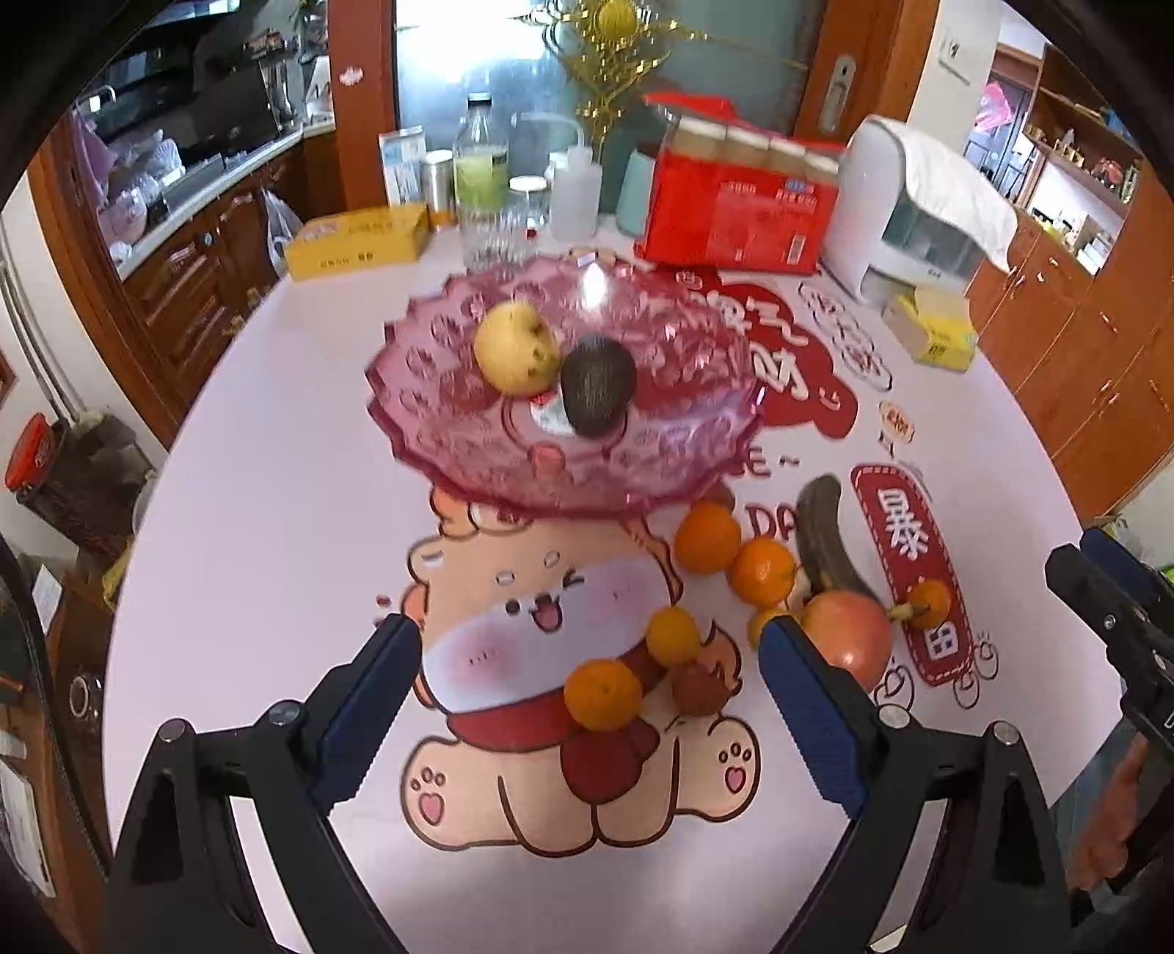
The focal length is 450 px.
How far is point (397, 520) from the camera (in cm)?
28.9
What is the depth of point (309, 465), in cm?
30.6
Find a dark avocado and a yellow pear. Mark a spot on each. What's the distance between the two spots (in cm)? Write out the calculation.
Dark avocado: at (596, 384), depth ≈ 30.8 cm
Yellow pear: at (514, 347), depth ≈ 30.6 cm
Offset across the image ≈ 6.4 cm
Depth offset = 30.8 - 30.6 = 0.2 cm
Distance = sqrt(offset across the image^2 + depth offset^2) = sqrt(6.4^2 + 0.2^2) = 6.4 cm
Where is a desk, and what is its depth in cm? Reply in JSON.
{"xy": [243, 470], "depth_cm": 29.6}
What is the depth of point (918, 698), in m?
0.24
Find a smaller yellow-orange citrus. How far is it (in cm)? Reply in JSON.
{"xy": [672, 635], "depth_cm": 23.9}
